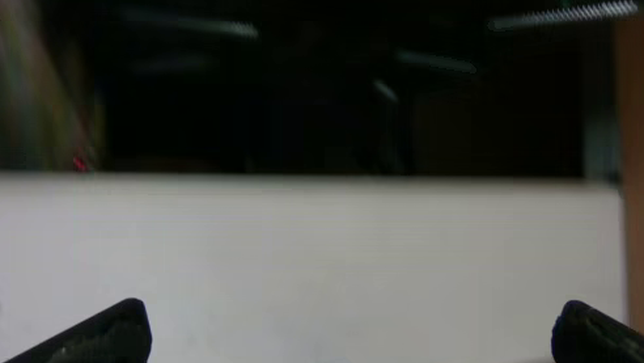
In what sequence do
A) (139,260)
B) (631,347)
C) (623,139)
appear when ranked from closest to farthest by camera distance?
(631,347), (139,260), (623,139)

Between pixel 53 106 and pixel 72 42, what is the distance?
10.2 cm

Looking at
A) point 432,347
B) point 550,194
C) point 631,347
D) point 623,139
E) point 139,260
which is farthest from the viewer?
point 623,139

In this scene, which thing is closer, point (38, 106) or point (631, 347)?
point (631, 347)

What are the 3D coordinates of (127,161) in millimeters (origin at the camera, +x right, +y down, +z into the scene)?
(-283, -29, 638)

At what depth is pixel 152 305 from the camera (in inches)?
24.09

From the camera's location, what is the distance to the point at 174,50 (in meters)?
0.706

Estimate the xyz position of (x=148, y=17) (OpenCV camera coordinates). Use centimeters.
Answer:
(-28.0, -26.5, 70.0)

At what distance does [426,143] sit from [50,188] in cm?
65.1

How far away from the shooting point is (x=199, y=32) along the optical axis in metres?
0.729

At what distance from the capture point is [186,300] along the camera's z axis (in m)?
0.628

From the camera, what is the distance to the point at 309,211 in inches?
27.36

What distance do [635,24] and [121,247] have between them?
1168mm

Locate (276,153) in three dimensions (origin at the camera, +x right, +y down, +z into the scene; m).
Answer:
(-0.077, -0.048, 0.744)

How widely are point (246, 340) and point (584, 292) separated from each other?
75.1 cm

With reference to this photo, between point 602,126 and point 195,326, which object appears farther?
point 602,126

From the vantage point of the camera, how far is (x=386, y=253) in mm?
743

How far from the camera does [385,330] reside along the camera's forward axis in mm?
738

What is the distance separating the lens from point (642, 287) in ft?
3.046

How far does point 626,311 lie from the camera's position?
95.9 centimetres

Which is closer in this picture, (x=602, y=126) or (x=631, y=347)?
(x=631, y=347)

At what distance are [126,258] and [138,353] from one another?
557 mm

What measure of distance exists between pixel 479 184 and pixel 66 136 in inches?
27.86
